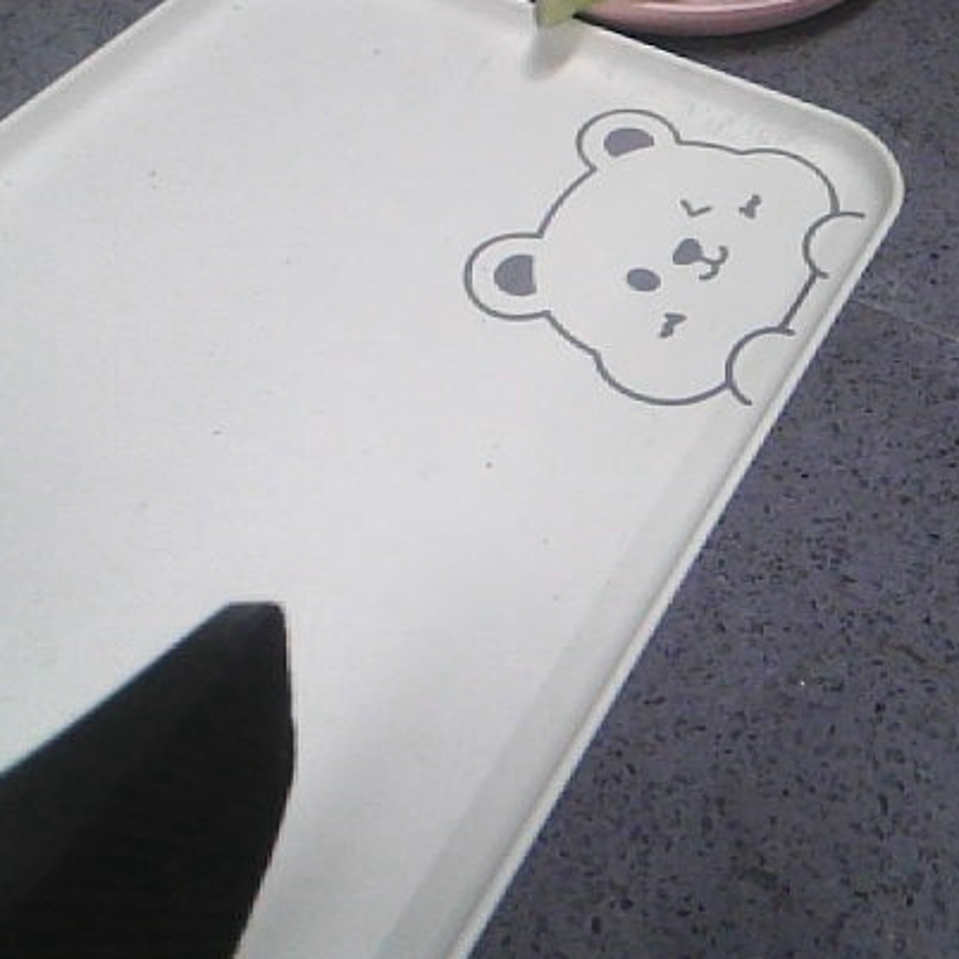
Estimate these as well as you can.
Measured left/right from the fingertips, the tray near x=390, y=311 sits 7.2 cm to the left.
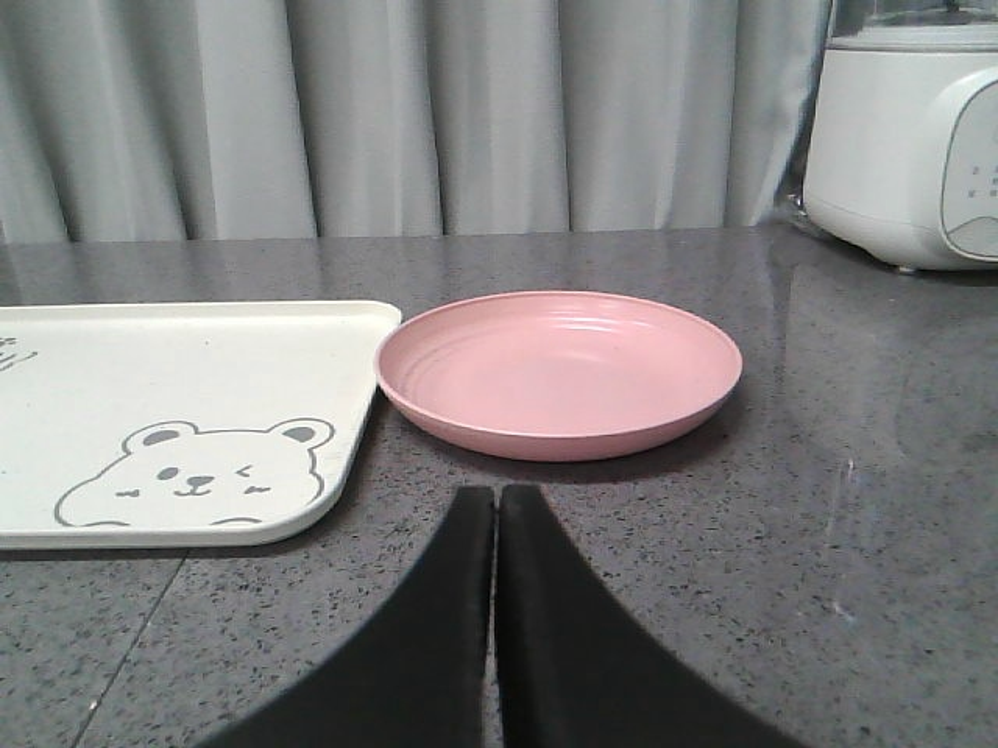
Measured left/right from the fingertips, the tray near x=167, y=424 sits 17.2 cm to the left.
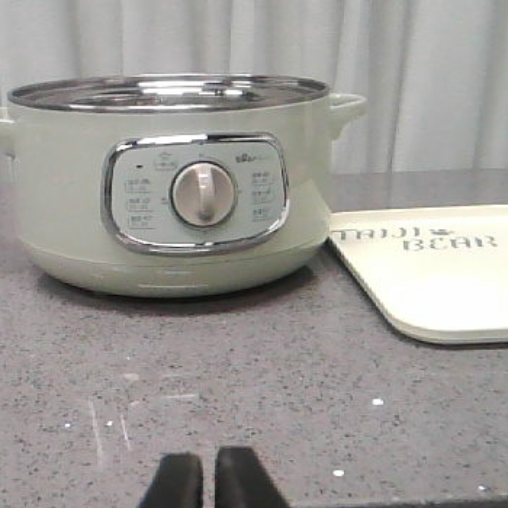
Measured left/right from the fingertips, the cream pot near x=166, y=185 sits 1.6 cm to the left.
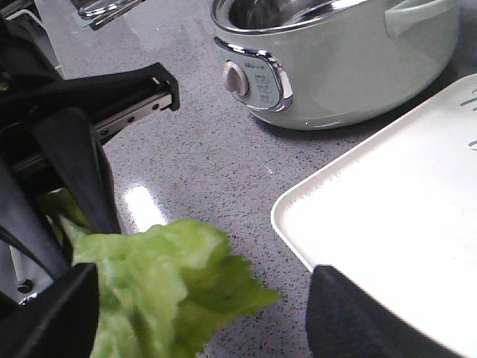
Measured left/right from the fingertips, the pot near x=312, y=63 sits 9.8 cm to the right.
